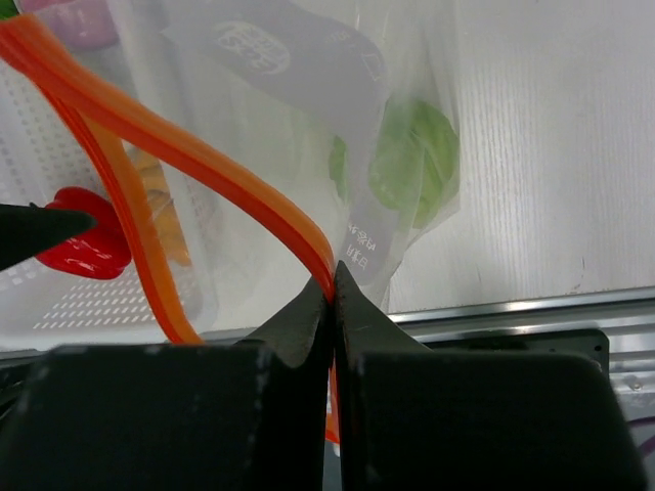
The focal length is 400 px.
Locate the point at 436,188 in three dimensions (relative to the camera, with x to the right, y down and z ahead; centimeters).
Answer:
(9.5, -2.9, 36.3)

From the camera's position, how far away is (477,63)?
0.336m

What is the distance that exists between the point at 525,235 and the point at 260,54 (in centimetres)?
29.3

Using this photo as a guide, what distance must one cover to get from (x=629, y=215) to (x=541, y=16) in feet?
0.617

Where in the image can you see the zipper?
(205, 153)

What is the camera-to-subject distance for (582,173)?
0.345 m

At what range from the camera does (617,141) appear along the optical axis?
1.097 ft

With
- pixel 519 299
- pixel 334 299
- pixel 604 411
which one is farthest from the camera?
pixel 519 299

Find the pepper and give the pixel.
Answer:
(87, 240)

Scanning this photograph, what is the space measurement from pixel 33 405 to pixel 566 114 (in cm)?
38.9

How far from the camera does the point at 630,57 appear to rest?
1.043 feet

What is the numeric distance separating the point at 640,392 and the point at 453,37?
0.397 meters

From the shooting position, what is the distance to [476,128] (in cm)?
35.0

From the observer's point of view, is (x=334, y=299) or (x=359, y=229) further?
(x=359, y=229)

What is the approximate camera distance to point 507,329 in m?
0.394

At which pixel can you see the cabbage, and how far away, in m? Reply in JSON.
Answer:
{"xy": [415, 159], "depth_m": 0.350}

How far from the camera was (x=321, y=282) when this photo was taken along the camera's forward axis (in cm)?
12.3

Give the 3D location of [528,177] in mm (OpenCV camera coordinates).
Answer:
(176, -37, 354)

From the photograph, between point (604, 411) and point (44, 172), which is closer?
point (604, 411)

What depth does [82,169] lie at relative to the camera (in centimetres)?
41.7
